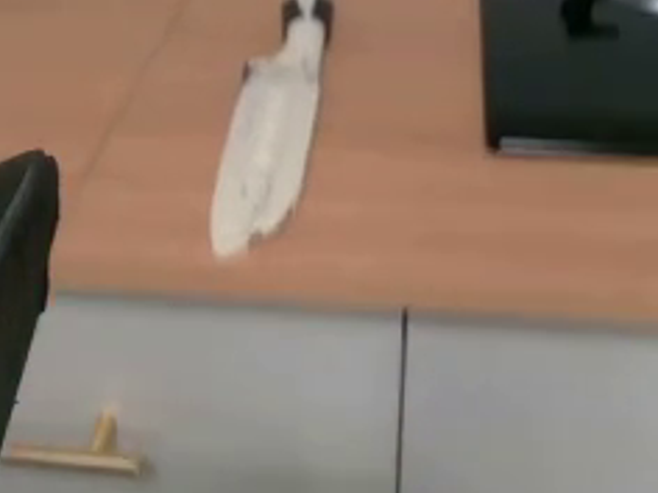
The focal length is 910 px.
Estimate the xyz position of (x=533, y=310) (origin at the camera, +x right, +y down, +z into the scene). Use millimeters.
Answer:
(88, 27, 393)

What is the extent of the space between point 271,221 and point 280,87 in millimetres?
89

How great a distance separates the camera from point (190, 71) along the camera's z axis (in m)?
0.506

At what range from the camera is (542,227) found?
0.408m

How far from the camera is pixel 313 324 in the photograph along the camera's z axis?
42.8cm

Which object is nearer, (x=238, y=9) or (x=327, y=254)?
(x=327, y=254)

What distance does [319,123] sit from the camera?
0.464m

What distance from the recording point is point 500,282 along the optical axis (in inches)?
15.18

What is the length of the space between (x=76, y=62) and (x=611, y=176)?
0.302 m

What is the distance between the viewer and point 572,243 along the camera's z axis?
40.0cm

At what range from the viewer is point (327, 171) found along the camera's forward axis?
0.436m

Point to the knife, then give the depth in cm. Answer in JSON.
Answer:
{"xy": [271, 126], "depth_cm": 43.8}

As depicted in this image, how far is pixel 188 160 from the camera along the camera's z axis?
1.471 feet

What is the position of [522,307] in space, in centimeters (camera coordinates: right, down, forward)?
(8.3, 2.6, 39.2)

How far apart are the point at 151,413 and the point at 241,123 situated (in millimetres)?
167

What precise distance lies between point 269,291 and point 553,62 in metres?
0.208

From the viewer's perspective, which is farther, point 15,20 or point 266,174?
point 15,20
